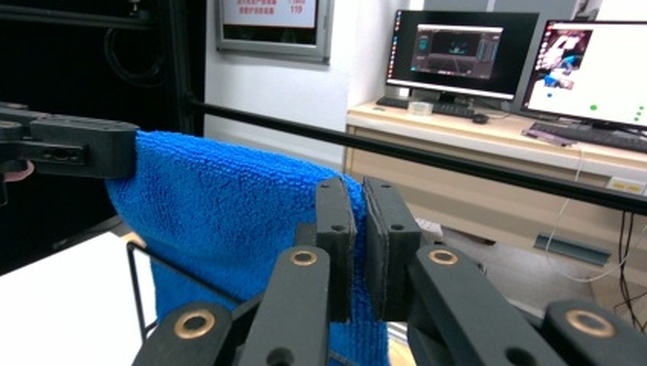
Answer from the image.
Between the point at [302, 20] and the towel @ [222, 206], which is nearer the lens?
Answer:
towel @ [222, 206]
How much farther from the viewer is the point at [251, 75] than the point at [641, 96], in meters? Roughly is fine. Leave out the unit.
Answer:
0.4
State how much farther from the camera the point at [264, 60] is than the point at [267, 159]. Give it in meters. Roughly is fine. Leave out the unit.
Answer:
1.4
